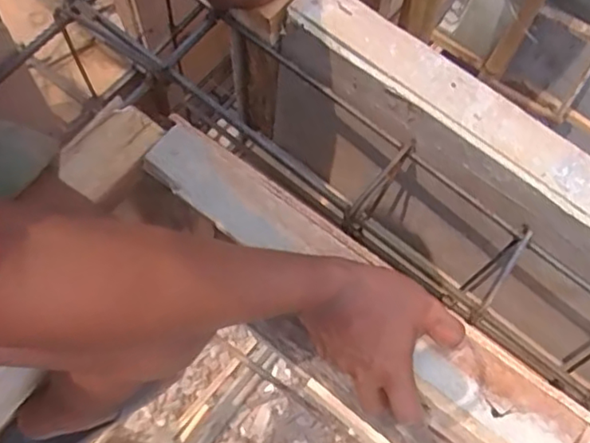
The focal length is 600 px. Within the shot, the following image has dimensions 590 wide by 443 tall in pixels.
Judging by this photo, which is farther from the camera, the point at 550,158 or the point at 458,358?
the point at 550,158

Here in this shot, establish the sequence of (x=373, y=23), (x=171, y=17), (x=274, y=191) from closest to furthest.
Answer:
(x=274, y=191)
(x=373, y=23)
(x=171, y=17)

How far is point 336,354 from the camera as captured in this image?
1.603 feet

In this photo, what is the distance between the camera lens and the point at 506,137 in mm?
576

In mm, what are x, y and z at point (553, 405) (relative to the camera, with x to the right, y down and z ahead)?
(215, 153, 498)

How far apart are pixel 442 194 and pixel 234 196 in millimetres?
265

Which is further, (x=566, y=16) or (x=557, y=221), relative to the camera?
(x=566, y=16)

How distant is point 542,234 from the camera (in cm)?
62.1

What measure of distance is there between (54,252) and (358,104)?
1.356 ft

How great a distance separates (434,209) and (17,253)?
52.6 cm

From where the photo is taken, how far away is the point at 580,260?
0.615 m

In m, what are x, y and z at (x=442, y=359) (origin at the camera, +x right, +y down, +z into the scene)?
(0.122, 0.115, 0.500)

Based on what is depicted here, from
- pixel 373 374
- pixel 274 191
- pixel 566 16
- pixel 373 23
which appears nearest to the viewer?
pixel 373 374

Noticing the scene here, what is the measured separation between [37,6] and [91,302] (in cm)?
72.8

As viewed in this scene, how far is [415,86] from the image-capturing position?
0.587 meters

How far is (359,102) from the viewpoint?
64.5 cm

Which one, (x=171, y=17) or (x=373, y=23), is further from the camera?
(x=171, y=17)

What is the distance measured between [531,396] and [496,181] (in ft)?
0.689

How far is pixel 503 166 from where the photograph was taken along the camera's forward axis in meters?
0.576

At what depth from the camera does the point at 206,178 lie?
0.543 m

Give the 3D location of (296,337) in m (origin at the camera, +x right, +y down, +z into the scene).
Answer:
(0.003, 0.150, 0.777)

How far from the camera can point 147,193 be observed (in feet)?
1.884

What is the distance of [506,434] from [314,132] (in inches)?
17.05
